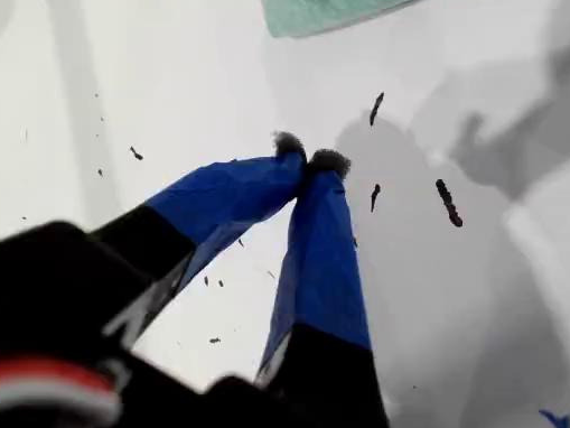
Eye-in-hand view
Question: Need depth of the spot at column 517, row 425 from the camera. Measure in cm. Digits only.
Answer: 16.8

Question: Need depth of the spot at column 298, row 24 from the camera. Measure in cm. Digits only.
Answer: 18.8

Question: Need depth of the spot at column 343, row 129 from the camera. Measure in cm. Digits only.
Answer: 18.5

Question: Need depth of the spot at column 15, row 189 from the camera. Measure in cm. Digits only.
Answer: 35.0

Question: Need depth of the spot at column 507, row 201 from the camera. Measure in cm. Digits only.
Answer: 15.7

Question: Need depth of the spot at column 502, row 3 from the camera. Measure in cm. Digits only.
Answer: 14.9

